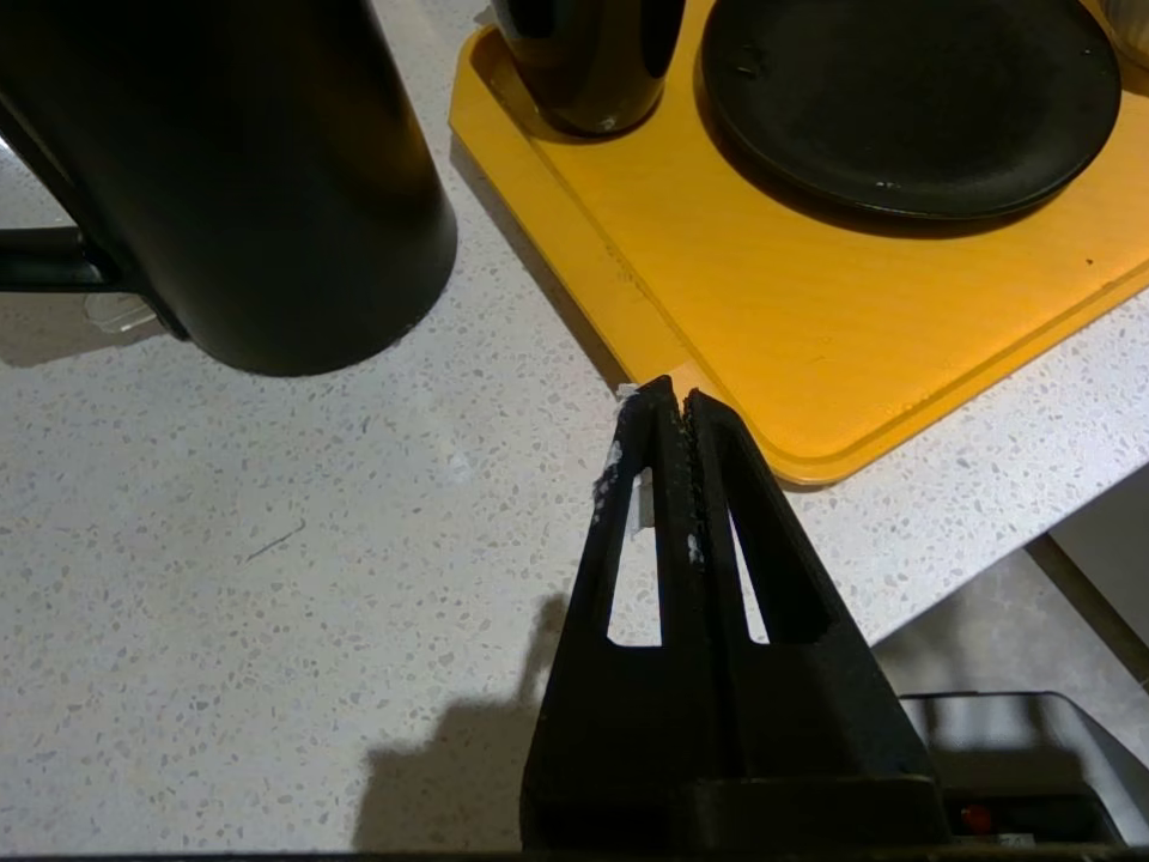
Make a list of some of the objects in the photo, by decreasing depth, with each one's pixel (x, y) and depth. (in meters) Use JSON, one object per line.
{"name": "black plate", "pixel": [936, 109], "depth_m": 0.398}
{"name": "black cup", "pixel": [589, 67], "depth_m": 0.360}

